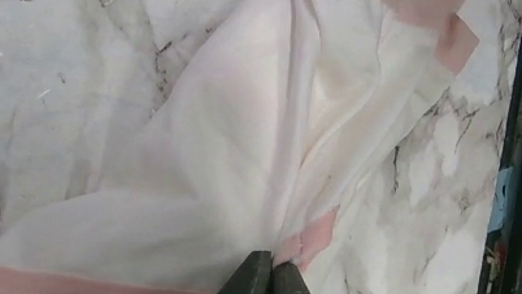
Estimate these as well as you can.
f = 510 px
[INFO] the cloth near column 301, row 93 z-depth: 14.9 centimeters
[INFO] the cloth sideways correction: Right: 0.9 centimeters
